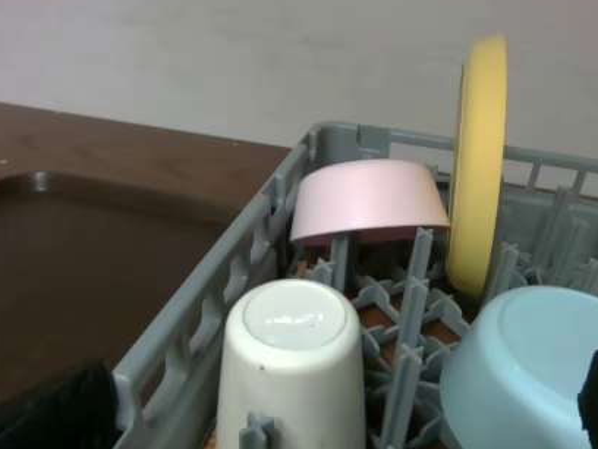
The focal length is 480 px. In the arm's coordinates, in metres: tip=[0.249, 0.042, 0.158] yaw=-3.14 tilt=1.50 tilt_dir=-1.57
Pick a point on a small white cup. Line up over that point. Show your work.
Small white cup: pixel (290, 364)
Spot straight below the gripper: below the image
Gap right in the image ≈ -0.016 m
Gap up in the image ≈ 0.068 m
Image right, in the arm's axes = (cos(yaw), sin(yaw)) = (cos(-3.14), sin(-3.14)) = (-1.000, -0.002)
Image up, in the arm's axes = (-sin(yaw), cos(yaw)) = (0.002, -1.000)
Move = gap right · image right + gap up · image up = -0.016 · (-1.000, -0.002) + 0.068 · (0.002, -1.000) = (0.016, -0.068) m
Goal = tip + move = (0.249, 0.042) + (0.016, -0.068) = (0.265, -0.026) m
Distance to move = √(0.016² + (-0.068)²) = 0.070 m
Lined up to begin with (within 0.02 m)? 0.070 ≥ 0.02, so no
